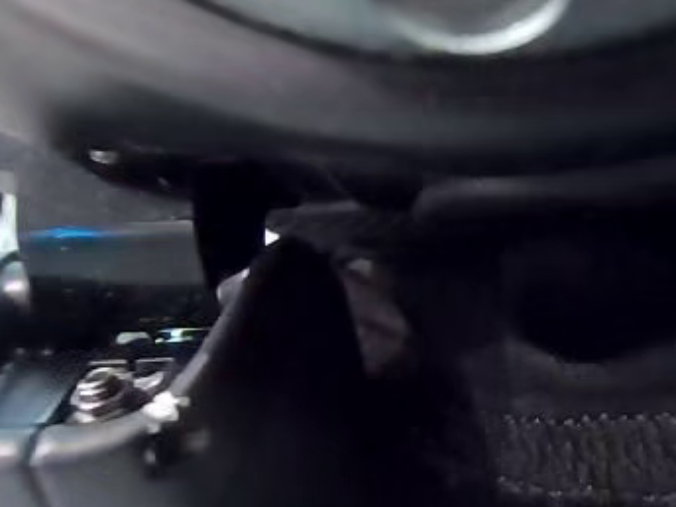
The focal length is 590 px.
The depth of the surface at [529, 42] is 0.051 meters.
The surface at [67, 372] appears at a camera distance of 0.072 meters.
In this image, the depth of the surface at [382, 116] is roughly 0.056 meters.
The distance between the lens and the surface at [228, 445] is 0.062 meters.
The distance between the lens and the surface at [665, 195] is 0.065 meters.
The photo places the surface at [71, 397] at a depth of 0.066 meters.
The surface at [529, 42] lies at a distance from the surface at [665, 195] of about 0.028 meters.
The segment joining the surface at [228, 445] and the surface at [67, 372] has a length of 0.022 meters.
